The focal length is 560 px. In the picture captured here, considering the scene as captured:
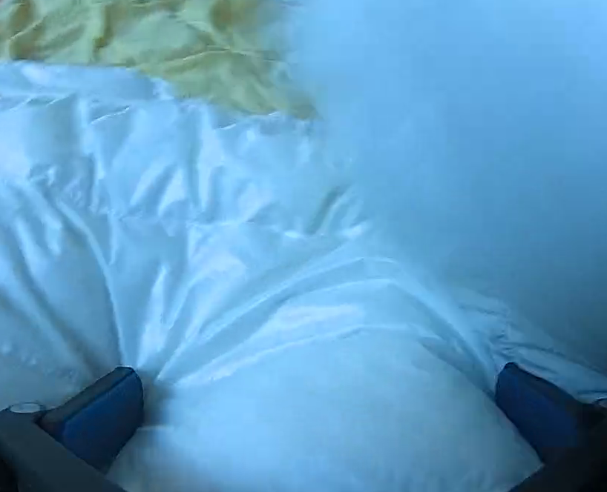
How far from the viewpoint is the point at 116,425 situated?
0.377 ft

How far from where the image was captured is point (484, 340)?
0.14 metres

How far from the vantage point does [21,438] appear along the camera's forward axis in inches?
3.30

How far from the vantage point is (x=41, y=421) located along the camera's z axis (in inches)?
3.71

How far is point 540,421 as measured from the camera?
10.9 cm
